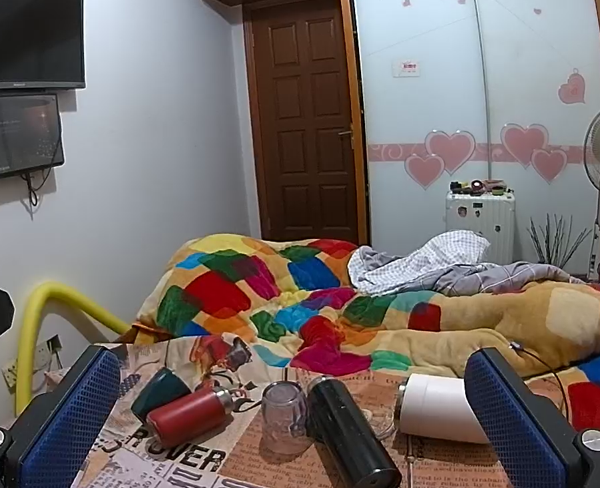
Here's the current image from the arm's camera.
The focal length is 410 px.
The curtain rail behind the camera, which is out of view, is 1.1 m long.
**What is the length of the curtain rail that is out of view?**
The curtain rail is stated to be 1.1 m long.

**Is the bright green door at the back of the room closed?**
The door at the back of the room is closed, but it is brown rather than bright green.

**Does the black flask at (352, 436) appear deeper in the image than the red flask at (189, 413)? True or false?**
false

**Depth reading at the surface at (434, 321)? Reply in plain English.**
The camera is 927 mm from the surface at (434, 321).

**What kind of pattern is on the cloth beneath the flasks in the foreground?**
A newspaper-style print

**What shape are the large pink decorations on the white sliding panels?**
Heart-shaped

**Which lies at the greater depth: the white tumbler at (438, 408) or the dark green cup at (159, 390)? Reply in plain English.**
The dark green cup is further away.

